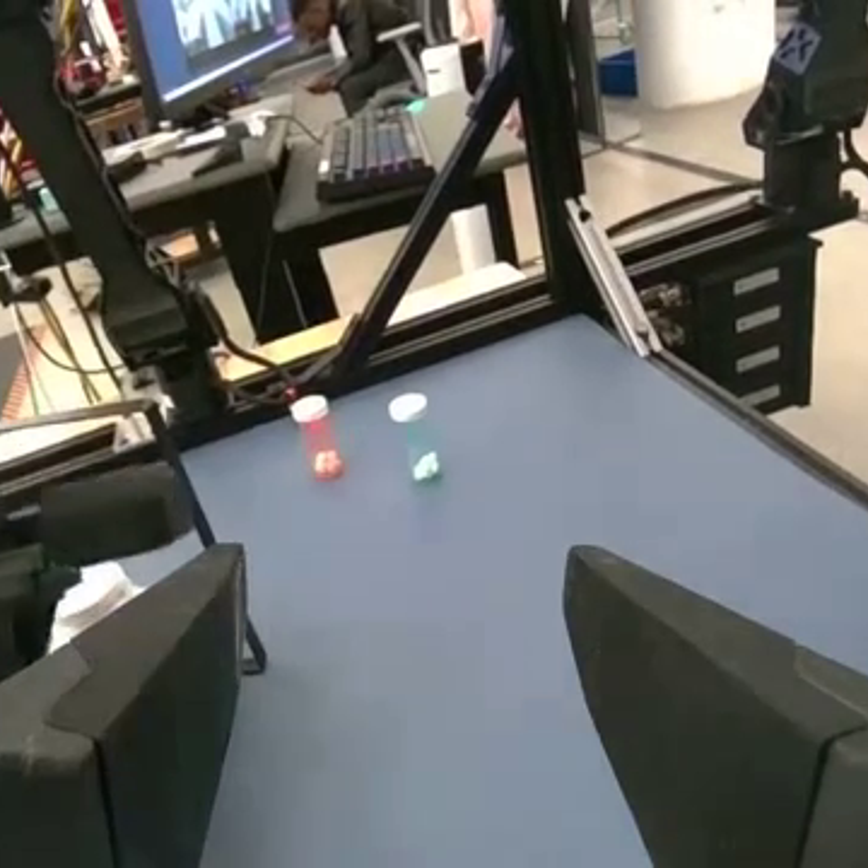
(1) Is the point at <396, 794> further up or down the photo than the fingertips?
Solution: Down.
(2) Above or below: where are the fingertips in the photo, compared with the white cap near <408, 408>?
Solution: Below.
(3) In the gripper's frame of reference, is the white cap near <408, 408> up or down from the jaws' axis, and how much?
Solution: Down: 11.1 cm.
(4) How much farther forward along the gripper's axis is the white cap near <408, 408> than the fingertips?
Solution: About 42.9 cm.
